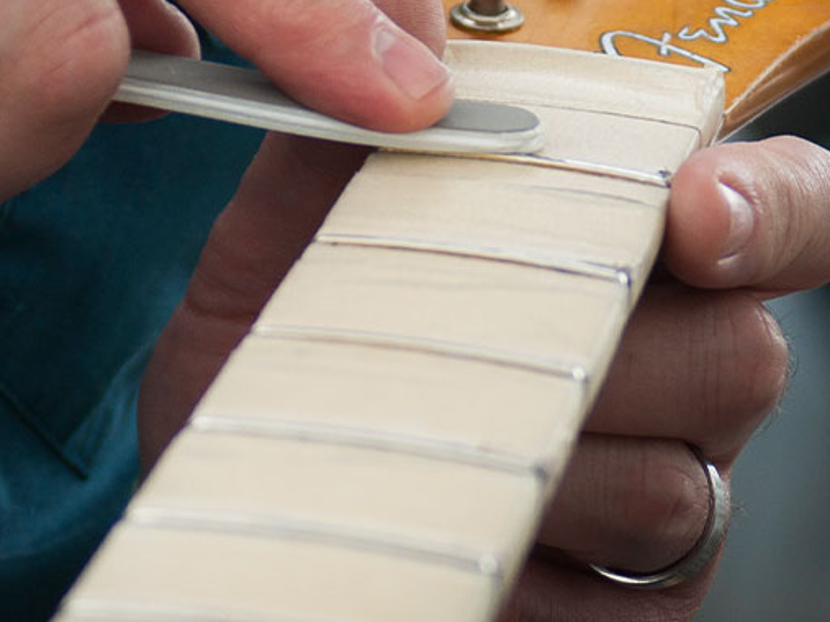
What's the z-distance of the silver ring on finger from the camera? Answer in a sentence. It's 30 cm away.
